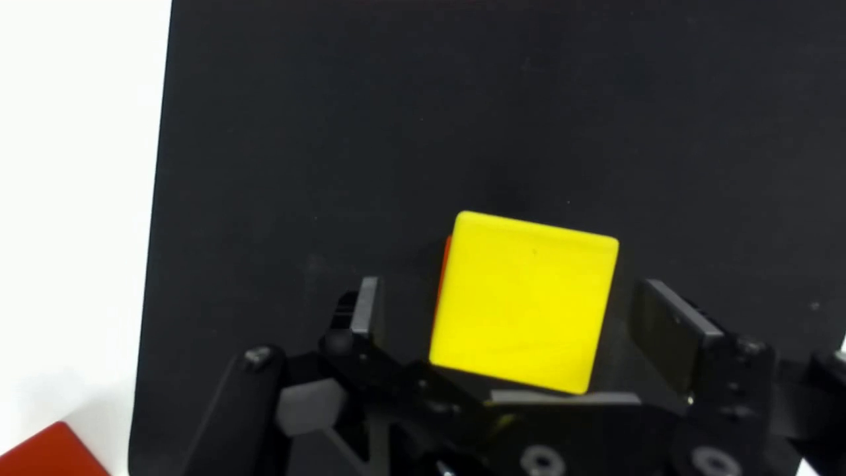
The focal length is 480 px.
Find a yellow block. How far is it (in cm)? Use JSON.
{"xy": [530, 270], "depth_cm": 16.7}
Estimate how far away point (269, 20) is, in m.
0.253
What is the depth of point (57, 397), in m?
0.299
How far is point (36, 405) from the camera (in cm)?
30.1
